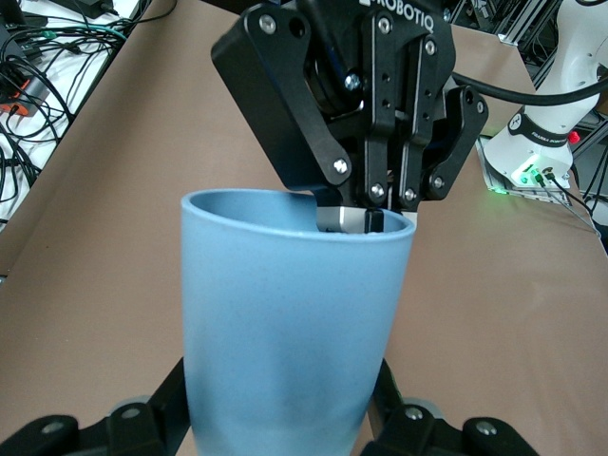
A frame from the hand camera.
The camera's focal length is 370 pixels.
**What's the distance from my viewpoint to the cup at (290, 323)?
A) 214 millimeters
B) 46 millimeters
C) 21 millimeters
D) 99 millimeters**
D) 99 millimeters

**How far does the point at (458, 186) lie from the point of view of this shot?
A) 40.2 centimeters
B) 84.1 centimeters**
B) 84.1 centimeters

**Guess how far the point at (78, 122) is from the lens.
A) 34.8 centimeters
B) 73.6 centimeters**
B) 73.6 centimeters

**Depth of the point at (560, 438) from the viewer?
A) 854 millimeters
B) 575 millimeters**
B) 575 millimeters

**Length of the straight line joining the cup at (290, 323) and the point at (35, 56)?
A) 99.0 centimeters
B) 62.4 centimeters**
A) 99.0 centimeters

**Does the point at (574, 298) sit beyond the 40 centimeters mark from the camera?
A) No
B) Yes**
B) Yes

